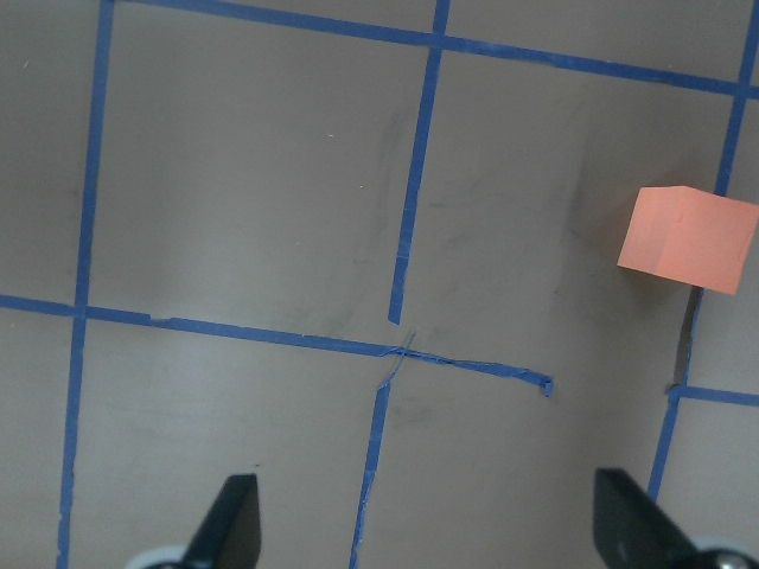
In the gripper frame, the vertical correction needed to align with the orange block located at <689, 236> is 7 centimetres up.
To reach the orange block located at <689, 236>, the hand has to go right.
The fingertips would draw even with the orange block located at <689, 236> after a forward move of 22 centimetres.
